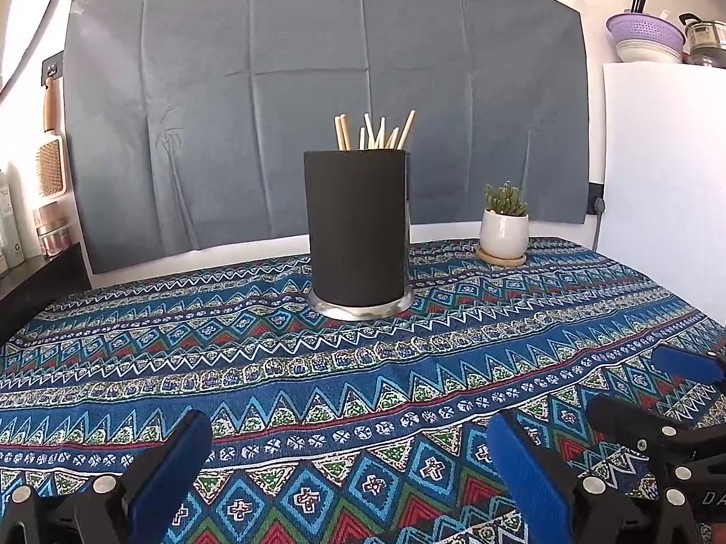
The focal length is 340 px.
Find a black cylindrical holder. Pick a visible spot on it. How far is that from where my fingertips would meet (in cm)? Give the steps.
Where the fingertips would meet: pixel (346, 406), depth: about 13.1 cm
Black cylindrical holder: pixel (356, 191), depth: about 28.9 cm
Forward = object depth - fingertip depth = 28.9 - 13.1 = 15.8 cm
Right of the fingertips: about 0.8 cm
Down from the fingertips: about -14.6 cm
Straight-line distance = sqrt(forward^2 + right^2 + down^2) = sqrt(15.8^2 + 0.8^2 + (-14.6)^2) = 21.5 cm
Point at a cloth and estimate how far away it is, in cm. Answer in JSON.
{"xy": [347, 532], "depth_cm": 14.7}
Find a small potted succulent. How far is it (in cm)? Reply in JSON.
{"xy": [504, 221], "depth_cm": 44.7}
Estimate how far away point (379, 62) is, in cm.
49.0
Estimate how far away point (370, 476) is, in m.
0.178
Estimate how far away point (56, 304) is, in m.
0.416
